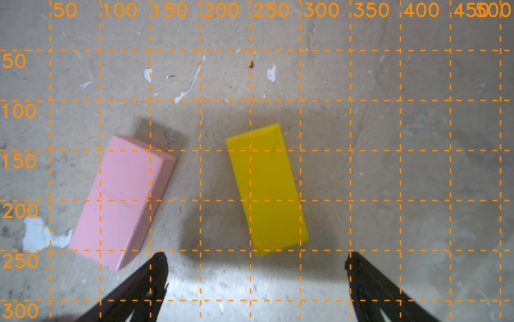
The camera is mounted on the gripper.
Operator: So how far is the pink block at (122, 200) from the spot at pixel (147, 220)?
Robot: about 1.7 centimetres
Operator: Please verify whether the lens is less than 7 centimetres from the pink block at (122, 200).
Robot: no
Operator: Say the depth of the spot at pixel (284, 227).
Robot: about 9.2 centimetres
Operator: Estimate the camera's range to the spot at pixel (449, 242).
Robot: about 10.5 centimetres
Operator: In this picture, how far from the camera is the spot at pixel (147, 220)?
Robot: about 10.2 centimetres
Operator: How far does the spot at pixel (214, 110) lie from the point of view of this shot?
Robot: about 10.5 centimetres
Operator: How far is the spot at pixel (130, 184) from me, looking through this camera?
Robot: about 9.3 centimetres
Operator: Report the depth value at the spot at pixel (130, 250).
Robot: about 9.7 centimetres
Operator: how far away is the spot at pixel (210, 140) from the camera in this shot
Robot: about 10.6 centimetres
